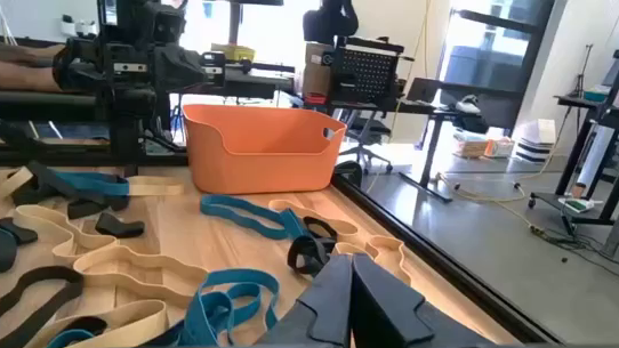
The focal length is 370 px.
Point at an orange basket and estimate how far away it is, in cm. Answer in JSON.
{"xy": [239, 167], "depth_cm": 58.8}
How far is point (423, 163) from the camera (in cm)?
418.4
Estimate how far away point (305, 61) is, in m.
2.329
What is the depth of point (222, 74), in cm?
60.9
